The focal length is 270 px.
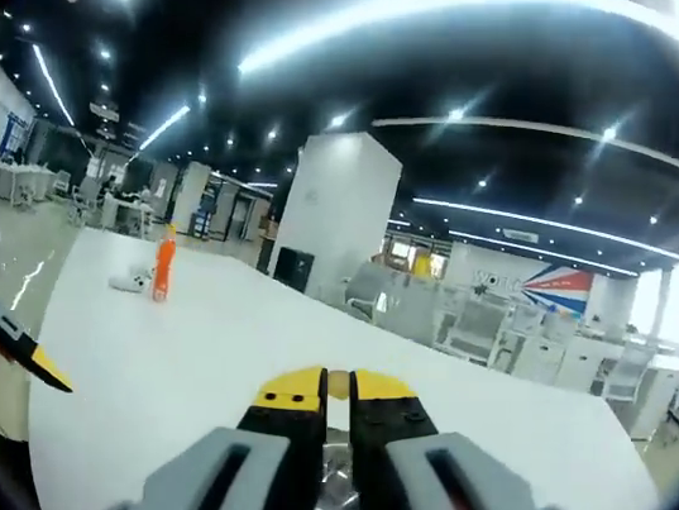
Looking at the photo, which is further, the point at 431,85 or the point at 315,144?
the point at 315,144

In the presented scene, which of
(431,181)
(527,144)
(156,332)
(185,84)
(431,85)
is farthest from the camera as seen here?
(431,181)

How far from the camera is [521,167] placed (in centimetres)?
303.7

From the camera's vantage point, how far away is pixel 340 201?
318.3 centimetres

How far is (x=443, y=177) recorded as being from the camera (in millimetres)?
4256

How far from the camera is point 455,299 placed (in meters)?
2.25

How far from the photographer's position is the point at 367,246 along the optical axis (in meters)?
3.64

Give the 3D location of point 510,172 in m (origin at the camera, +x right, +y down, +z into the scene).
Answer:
(2.568, -1.201, 3.270)

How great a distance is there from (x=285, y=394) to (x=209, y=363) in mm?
503

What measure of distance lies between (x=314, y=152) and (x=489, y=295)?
2922 mm

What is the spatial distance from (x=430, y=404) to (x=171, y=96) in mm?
5237

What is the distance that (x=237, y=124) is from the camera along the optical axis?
4144 mm

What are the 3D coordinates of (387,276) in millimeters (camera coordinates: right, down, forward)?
(451, 204, 2474)

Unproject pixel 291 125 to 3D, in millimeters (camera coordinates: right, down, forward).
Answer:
(-768, -2045, 3841)

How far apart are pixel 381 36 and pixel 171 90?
140.39 inches

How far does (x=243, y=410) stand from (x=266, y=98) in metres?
3.84

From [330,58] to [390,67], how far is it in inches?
24.89

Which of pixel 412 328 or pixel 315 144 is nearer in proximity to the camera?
pixel 412 328

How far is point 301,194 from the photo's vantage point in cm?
355.4

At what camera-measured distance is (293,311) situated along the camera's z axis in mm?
1075

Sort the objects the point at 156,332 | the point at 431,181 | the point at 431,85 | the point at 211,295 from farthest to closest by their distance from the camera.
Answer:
the point at 431,181 → the point at 431,85 → the point at 211,295 → the point at 156,332

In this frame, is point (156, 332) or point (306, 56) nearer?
point (156, 332)

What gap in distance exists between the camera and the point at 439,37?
1.58 m
